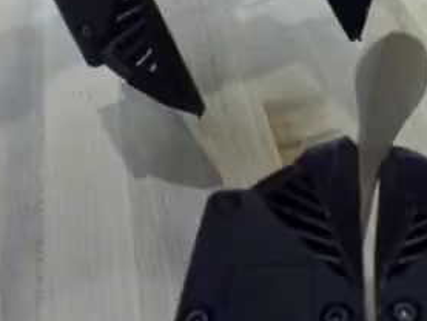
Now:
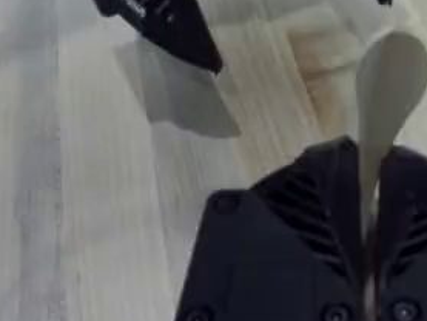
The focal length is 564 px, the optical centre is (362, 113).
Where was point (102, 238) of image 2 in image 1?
[81, 309]
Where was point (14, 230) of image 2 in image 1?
out of view
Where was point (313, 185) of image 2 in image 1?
on the gripper
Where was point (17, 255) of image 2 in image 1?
out of view
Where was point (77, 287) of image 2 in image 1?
out of view
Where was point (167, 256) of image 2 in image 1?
out of view
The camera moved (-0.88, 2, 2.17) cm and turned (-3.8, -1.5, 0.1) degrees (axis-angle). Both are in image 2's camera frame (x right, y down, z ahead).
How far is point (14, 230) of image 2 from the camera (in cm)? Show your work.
In image 1: out of view, so can't triangulate
Depth by eye: about 27.3 cm
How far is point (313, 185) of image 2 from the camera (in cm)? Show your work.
In image 1: it moves with the camera, so can't triangulate
Depth by eye: about 15.9 cm
